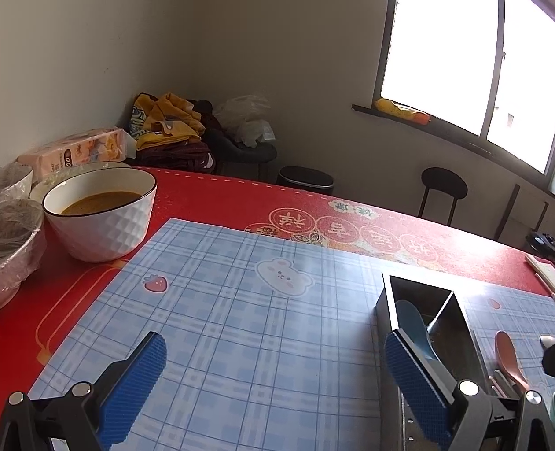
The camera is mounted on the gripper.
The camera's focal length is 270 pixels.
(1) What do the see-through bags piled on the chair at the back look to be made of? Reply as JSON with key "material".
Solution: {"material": "plastic"}
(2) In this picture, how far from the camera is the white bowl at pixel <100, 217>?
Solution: 8.7 inches
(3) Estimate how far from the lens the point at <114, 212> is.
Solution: 9.1 inches
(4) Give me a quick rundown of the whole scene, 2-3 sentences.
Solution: A table with a patterned cover and a pale checked cloth on top fills most of the view, with a large bowl on the left and an open container holding dishes on the right. Stools and a chair piled with clothes and plastic bags sit behind it, near a bright window. Two gripper jaws show at the bottom edge.
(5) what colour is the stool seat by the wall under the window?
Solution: Black
